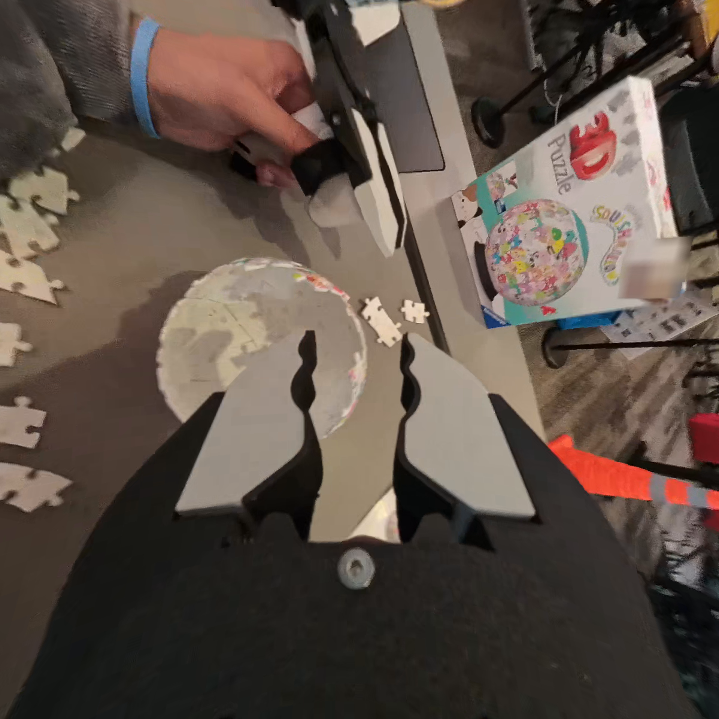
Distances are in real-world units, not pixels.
Q: Distance from the point at (417, 69) to the point at (106, 161)? Use a full sentence.
A: Between the point at (106, 161) and the point at (417, 69), the distance is 39cm.
Q: Estimate how far from the lens the point at (134, 433) is. Use a full sentence.
A: From the lens, the point at (134, 433) is about 22cm away.
Q: Which one is farther, camera-wise: the point at (300, 421) or the point at (106, 161)? Use a full sentence.
A: Between the point at (300, 421) and the point at (106, 161), the object deeper in the scene is the point at (106, 161).
Q: What's the distance from my viewpoint to the point at (567, 87)? Use a full sentence.
A: The camera is separated from the point at (567, 87) by 194cm.
Q: Roughly how much farther back than the point at (333, 273) is the point at (417, 69)? Use a full sentence.
A: Subtracting the depth of the point at (333, 273) from that of the point at (417, 69) gives 8cm.
Q: How far do you reckon the point at (300, 421) is from the point at (276, 487)? Use a full sentence.
A: The direct distance between the point at (300, 421) and the point at (276, 487) works out to 2cm.
